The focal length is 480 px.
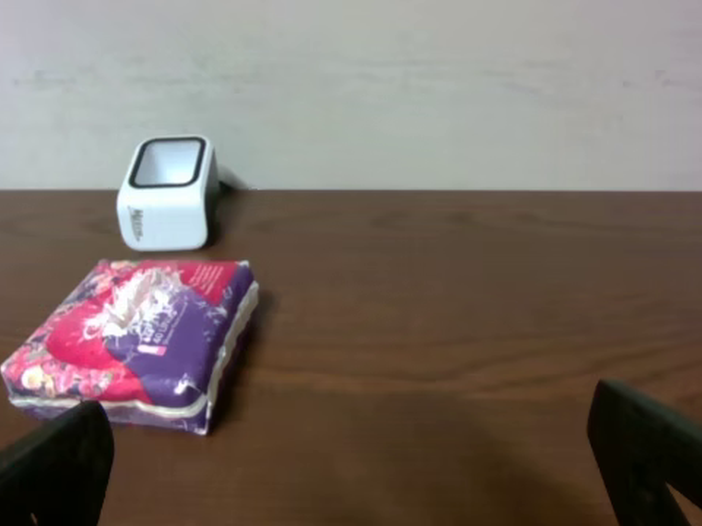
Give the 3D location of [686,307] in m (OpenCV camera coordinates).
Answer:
(0.278, 0.037, 0.398)

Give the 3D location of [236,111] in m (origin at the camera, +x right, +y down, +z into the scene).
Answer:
(-0.139, -0.183, 0.568)

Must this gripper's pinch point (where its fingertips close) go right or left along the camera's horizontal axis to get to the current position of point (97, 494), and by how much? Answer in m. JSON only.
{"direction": "left", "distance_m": 0.046}

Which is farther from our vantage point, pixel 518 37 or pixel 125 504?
pixel 518 37

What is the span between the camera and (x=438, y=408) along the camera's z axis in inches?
12.21

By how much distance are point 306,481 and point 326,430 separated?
0.04 m

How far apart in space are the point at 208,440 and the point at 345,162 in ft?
1.29

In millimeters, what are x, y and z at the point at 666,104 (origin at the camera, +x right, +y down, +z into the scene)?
(356, -180, 541)

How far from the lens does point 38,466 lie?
0.07 metres

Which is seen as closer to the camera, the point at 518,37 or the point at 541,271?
the point at 541,271

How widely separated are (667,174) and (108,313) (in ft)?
2.05

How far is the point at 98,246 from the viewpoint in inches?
19.53

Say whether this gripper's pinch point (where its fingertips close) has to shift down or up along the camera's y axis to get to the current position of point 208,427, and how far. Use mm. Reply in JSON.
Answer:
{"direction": "down", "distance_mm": 66}

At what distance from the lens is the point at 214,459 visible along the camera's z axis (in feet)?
0.91

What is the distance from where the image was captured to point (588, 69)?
527 millimetres

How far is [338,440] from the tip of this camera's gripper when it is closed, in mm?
208

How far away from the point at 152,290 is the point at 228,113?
1.052ft

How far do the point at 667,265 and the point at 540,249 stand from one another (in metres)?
0.11

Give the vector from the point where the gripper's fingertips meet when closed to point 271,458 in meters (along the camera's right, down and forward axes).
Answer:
(-0.044, 0.081, 0.184)

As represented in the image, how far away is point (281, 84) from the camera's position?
1.803 feet

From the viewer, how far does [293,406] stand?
312mm

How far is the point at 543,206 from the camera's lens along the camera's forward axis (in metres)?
0.57

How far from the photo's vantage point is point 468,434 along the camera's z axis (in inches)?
11.50

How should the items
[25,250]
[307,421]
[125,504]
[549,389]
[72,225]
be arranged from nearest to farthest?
[125,504], [307,421], [549,389], [25,250], [72,225]

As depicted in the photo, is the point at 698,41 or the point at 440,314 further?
the point at 698,41

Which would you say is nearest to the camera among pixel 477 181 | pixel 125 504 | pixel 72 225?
pixel 125 504

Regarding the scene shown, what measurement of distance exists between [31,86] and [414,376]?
576 millimetres
